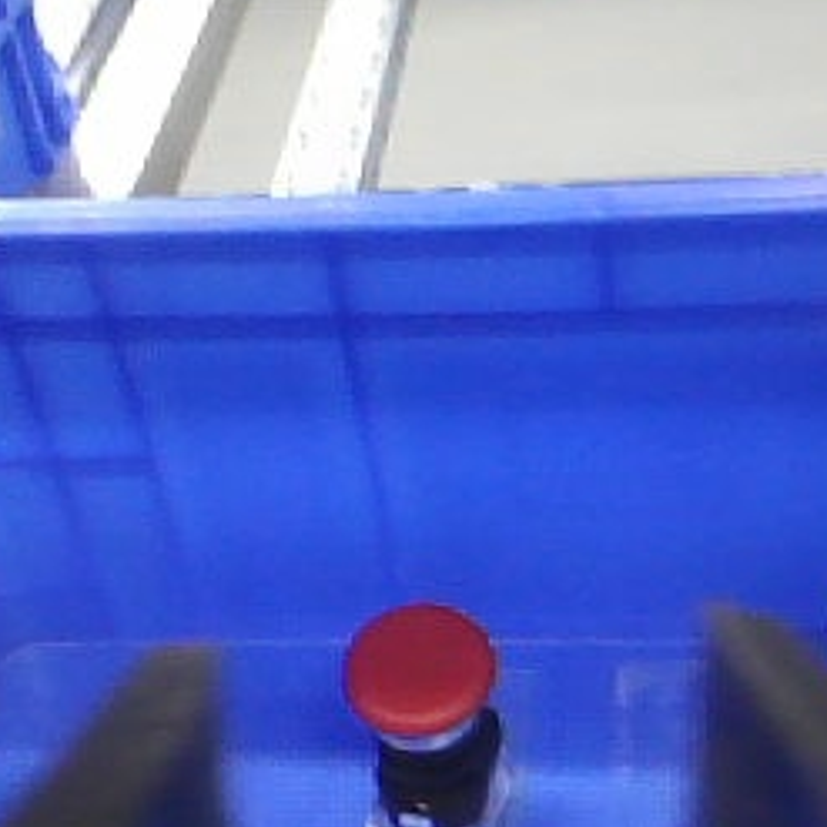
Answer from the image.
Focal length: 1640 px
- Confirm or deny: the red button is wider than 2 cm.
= Yes
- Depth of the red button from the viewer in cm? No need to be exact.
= 41
